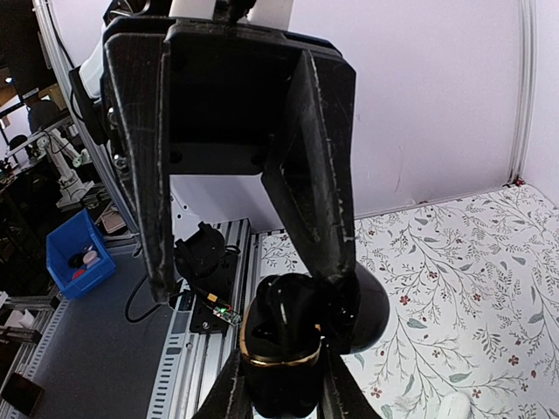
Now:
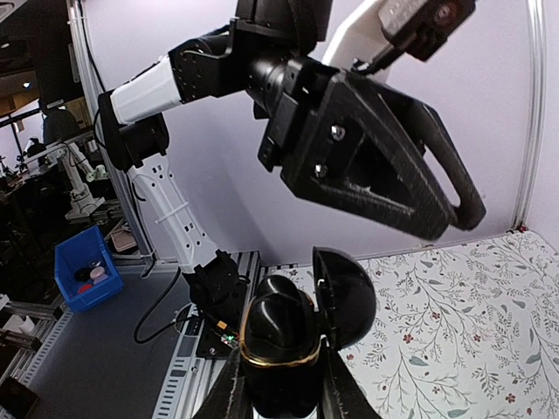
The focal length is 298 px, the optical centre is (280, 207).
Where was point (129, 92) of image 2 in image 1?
[92, 68]
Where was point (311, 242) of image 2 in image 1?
hidden
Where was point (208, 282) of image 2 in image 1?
[190, 257]
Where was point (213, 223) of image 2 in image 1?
[199, 194]
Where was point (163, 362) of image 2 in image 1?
[158, 341]
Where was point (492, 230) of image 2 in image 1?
[487, 184]
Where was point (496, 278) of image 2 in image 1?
[494, 234]
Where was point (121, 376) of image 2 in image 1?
[119, 359]
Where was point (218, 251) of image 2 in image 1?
[201, 224]
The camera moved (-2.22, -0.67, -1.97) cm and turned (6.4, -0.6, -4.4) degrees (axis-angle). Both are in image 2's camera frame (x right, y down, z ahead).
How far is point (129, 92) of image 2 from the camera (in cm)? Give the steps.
In image 1: (92, 68)
Lens distortion: too large to triangulate
Depth by eye ≈ 32.7 cm
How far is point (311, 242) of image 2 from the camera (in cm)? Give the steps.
In image 1: hidden, so can't triangulate
Depth by eye ≈ 72.3 cm
